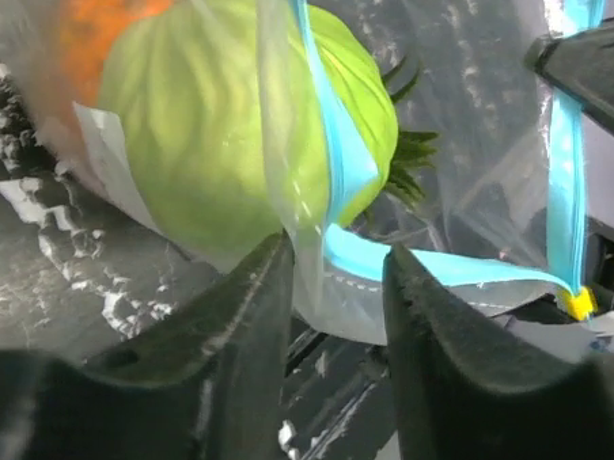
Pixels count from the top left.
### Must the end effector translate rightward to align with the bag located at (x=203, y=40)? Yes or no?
no

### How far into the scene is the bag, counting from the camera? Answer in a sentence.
By my estimate, the bag is 17.9 cm from the camera.

